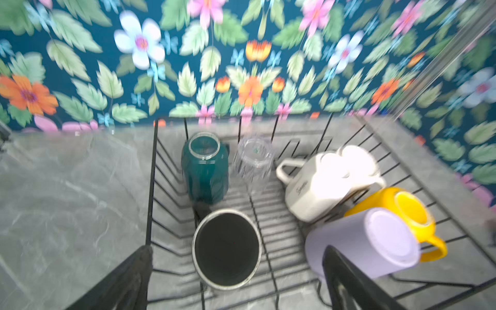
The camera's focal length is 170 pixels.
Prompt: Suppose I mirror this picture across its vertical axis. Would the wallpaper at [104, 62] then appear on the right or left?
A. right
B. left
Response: A

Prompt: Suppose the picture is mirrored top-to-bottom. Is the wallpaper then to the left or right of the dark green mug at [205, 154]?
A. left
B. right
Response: A

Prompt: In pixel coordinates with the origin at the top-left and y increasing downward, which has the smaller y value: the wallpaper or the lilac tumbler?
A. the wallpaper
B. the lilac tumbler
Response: A

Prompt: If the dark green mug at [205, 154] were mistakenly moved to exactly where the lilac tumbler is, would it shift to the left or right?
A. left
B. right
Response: B

